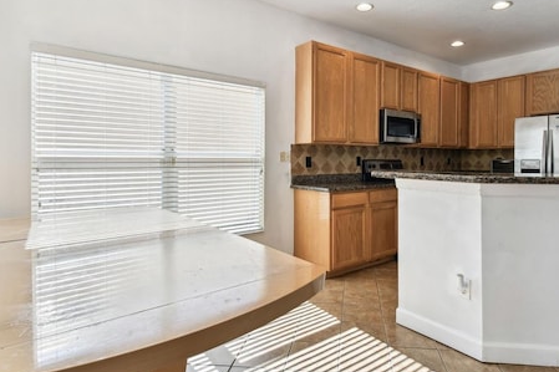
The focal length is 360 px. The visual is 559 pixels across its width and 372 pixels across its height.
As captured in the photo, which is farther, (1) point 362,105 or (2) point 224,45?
(1) point 362,105

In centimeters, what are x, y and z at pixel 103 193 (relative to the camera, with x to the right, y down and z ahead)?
(-124, 4, 273)

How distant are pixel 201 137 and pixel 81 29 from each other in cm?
114

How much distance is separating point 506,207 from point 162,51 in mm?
2714

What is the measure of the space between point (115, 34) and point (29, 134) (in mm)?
910

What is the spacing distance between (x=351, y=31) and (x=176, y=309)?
402 cm

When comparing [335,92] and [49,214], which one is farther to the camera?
[335,92]

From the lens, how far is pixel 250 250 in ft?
4.22

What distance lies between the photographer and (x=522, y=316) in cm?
198

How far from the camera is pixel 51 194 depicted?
2550 millimetres

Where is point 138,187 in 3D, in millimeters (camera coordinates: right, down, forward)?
(-1061, -4, 2876)

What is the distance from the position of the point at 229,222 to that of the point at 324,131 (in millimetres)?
1281

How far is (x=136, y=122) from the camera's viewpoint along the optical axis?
2.83 meters

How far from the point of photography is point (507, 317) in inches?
78.7

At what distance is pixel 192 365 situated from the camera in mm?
2140

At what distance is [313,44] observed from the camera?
344cm

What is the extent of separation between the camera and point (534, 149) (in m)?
3.99

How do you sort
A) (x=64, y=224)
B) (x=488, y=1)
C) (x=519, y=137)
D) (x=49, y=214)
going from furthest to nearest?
(x=519, y=137)
(x=488, y=1)
(x=49, y=214)
(x=64, y=224)

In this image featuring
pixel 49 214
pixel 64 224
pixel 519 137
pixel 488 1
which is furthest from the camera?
pixel 519 137

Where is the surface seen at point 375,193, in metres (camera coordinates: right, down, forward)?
(1.04, 0.07, 3.73)

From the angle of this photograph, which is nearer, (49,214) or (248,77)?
(49,214)

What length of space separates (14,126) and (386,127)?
332 centimetres

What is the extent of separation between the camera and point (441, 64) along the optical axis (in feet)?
16.8
